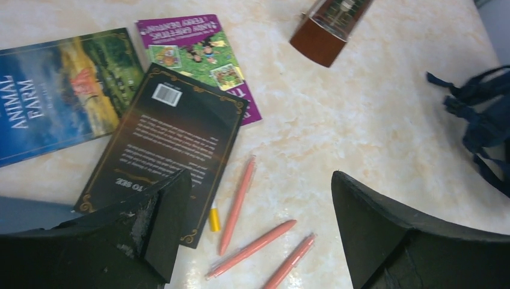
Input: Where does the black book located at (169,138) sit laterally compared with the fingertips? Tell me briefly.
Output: Around 4.6 inches to the left.
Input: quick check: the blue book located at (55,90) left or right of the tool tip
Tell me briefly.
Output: Looks like left.
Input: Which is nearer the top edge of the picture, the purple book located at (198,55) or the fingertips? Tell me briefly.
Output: The purple book located at (198,55) is closer to the top edge than the fingertips.
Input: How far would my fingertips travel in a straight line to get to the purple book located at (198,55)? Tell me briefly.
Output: Looks like 12.0 inches.
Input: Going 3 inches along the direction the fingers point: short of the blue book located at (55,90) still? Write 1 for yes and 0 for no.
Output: 1
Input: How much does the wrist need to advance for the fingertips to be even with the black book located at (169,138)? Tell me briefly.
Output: 5.5 inches along the approach axis.
